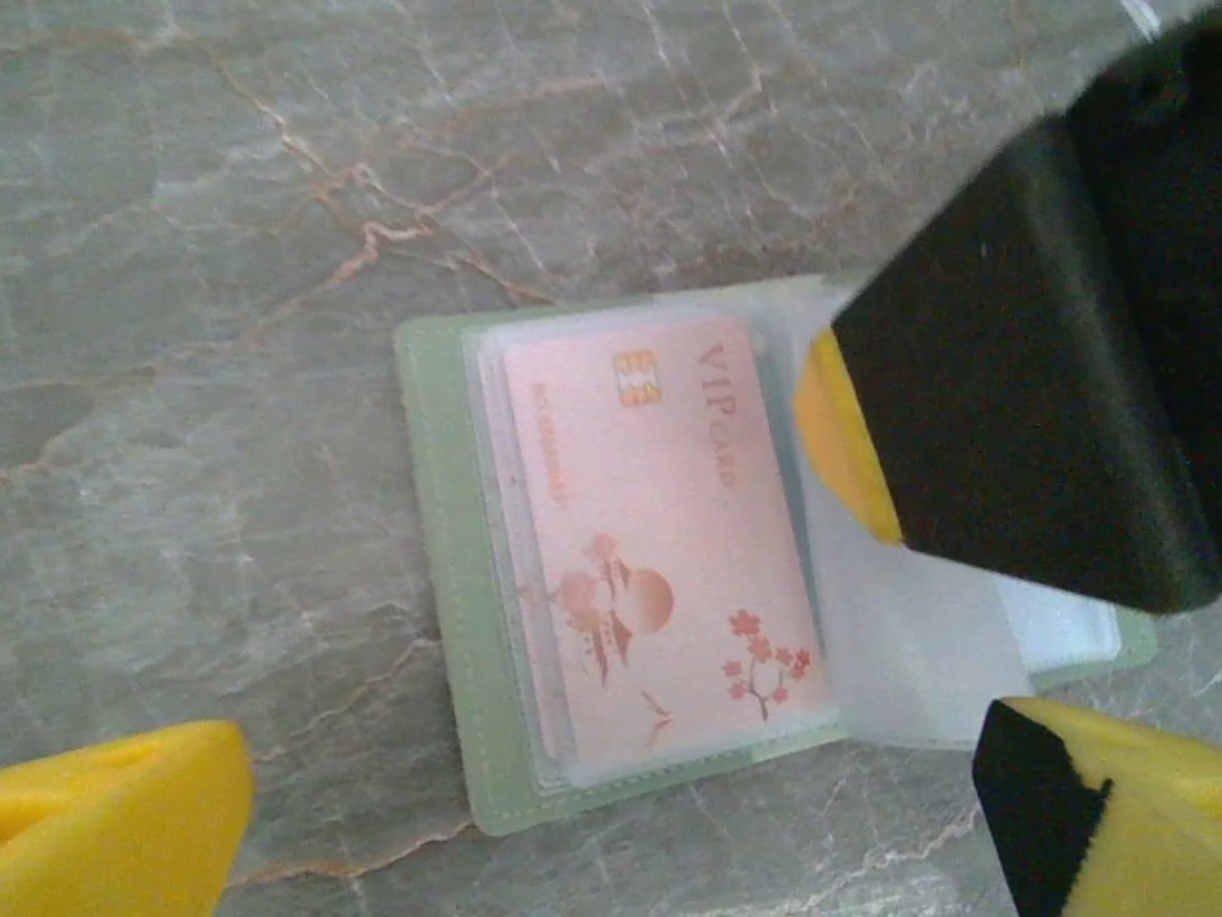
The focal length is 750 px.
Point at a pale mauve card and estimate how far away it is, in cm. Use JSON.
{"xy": [676, 606], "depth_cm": 15.4}
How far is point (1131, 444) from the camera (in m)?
0.085
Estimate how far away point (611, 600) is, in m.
0.151
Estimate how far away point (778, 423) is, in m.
0.170
